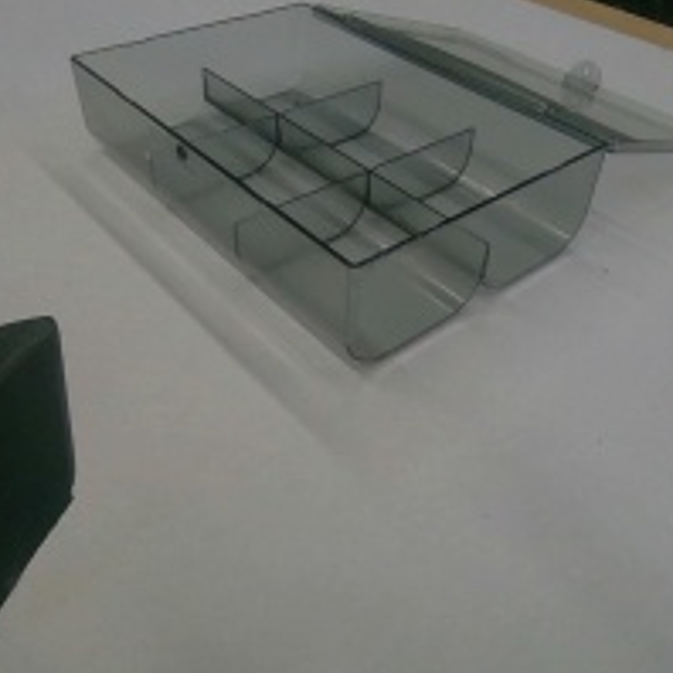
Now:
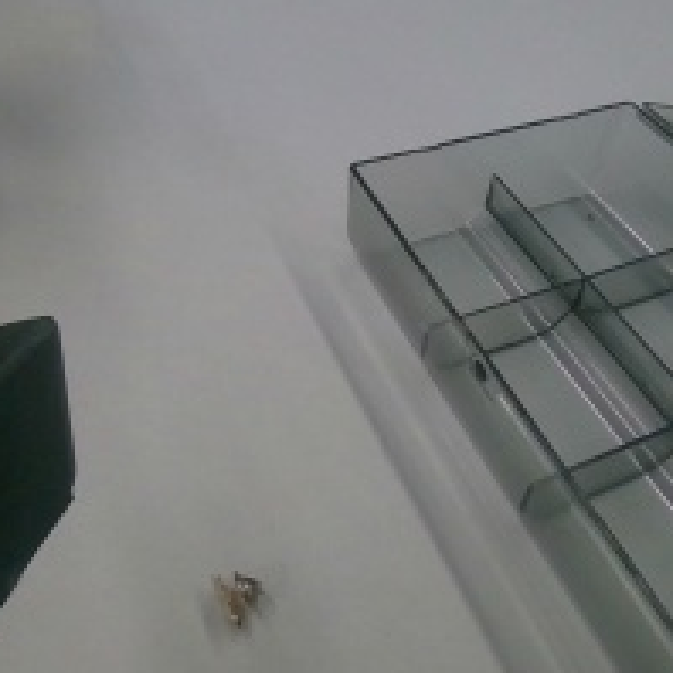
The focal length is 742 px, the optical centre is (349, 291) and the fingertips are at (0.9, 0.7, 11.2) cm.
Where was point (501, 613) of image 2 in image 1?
[236, 331]
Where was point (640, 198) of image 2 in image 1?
[332, 80]
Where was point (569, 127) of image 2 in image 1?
[256, 24]
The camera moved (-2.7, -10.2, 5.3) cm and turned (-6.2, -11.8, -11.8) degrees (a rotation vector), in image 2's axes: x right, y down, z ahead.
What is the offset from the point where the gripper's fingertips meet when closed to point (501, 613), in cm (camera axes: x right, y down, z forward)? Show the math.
Match in image 1: (236, 331)
Lens distortion: small
Corrected for the turn = (236, 331) rotated by (6.2, 11.8, 11.8) degrees = (391, 243)
Shift in y = 243 - 613 = -370 px
Pixels from centre = 243 - 291 = -48 px
Depth = (focal length · move down - pixels from centre · move ahead) / shift = (742 · (-10.2) - (-48) · 5.3) / (-370) = (-7568.4 - (-254.4)) / (-370) = -7314 / (-370) = 19.8 cm
Right of the camera = (x - centre x) · depth / focal length = (501 - 349) · 19.8 / 742 = 4.1 cm
Down from the camera = (y - centre y) · depth / focal length = (613 - 291) · 19.8 / 742 = 8.6 cm
Offset = (right, down, depth) - fingertips = (4.1, 8.6, 19.8) - (0.9, 0.7, 11.2) = (3.2, 7.9, 8.6) cm
If I closed now, would that point be between the fingertips? no
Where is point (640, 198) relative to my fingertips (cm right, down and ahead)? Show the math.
Match in image 1: (332, 80)
Lens distortion: small
Corrected for the turn = (332, 80) rotated by (6.2, 11.8, 11.8) degrees = (543, 2)
Shift in y = 2 - 198 = -196 px
Pixels from centre = 2 - 291 = -289 px
Depth = (focal length · move down - pixels from centre · move ahead) / shift = (742 · (-10.2) - (-289) · 5.3) / (-196) = (-7568.4 - (-1531.7)) / (-196) = -6036.7 / (-196) = 30.8 cm
Right of the camera = (x - centre x) · depth / focal length = (640 - 349) · 30.8 / 742 = 12.1 cm
Down from the camera = (y - centre y) · depth / focal length = (198 - 291) · 30.8 / 742 = -3.9 cm
Offset = (right, down, depth) - fingertips = (12.1, -3.9, 30.8) - (0.9, 0.7, 11.2) = (11.2, -4.6, 19.6) cm
If I closed now, would that point be between the fingertips? no
